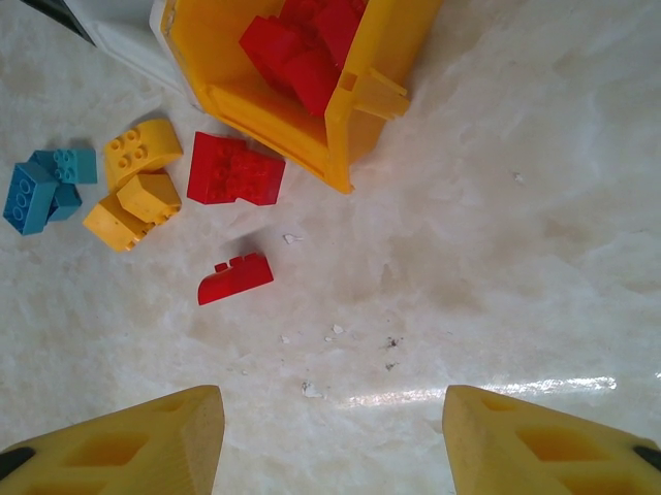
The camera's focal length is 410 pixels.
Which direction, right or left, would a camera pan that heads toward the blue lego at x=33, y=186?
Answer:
Left.
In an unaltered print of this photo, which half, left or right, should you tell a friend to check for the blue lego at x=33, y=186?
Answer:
Left.
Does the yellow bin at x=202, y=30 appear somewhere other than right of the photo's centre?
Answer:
Yes.
